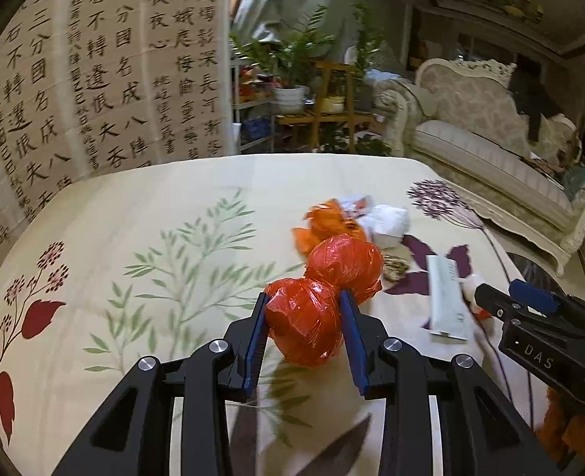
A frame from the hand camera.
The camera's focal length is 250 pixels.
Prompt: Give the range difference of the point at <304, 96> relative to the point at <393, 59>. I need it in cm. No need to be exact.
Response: About -185 cm

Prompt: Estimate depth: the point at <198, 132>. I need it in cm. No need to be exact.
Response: About 87 cm

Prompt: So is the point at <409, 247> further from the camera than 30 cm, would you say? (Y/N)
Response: N

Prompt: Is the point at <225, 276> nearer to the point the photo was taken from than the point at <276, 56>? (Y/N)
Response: Y

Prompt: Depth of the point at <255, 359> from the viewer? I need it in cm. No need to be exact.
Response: About 8 cm

